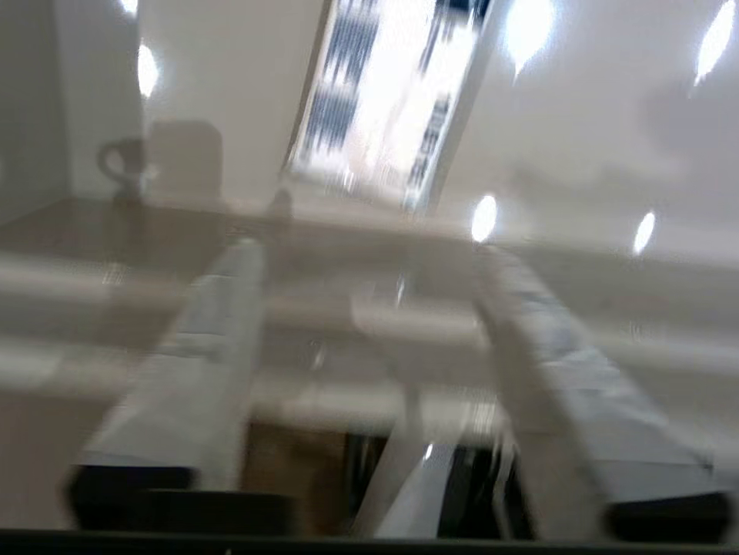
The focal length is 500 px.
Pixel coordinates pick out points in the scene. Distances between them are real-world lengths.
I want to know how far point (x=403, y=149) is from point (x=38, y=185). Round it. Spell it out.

eleven inches

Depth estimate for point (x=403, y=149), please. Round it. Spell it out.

fifteen inches

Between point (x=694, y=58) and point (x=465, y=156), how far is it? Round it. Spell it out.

seven inches

